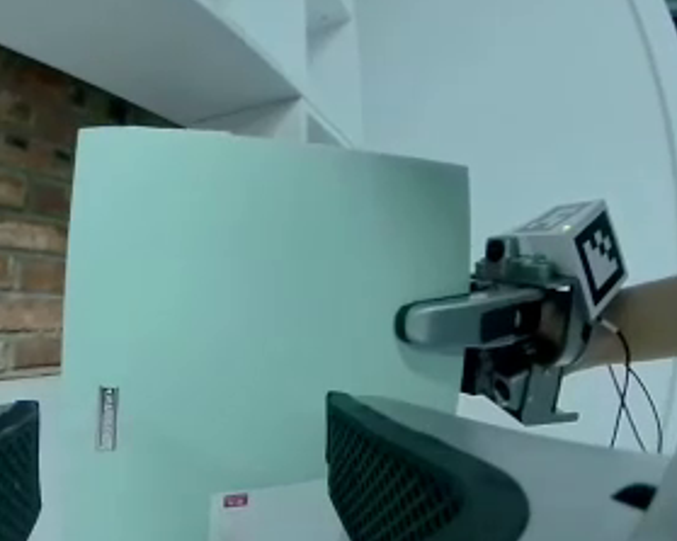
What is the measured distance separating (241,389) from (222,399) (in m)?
0.011

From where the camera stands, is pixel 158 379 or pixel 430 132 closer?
pixel 158 379

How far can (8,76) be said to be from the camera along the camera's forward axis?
311 mm

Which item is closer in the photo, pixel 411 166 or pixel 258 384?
pixel 258 384

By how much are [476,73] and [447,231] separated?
0.922 metres

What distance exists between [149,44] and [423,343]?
1.325ft

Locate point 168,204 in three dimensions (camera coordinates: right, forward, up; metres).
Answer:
(-0.081, 0.164, 0.032)

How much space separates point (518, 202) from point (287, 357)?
90.5 centimetres

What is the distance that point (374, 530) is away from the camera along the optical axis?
7.5 cm

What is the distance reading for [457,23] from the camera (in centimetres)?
98.1

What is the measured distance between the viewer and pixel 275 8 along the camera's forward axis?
502 mm

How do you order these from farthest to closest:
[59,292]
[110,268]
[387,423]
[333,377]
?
[59,292] > [333,377] > [110,268] > [387,423]

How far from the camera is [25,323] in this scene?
384 millimetres

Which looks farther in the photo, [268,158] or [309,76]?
[309,76]

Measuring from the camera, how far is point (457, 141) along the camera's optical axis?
988mm

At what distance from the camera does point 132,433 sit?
0.159m

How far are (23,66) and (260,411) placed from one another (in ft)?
1.774

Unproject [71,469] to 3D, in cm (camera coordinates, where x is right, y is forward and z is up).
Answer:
(-12.5, 14.6, -11.1)

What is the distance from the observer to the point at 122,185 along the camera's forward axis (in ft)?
0.504

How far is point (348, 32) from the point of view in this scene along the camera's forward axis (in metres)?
0.768

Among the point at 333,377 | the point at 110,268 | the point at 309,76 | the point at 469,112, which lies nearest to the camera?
the point at 110,268

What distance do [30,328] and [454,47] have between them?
1205 mm

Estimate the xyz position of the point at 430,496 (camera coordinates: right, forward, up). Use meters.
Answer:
(0.017, 0.060, -0.036)
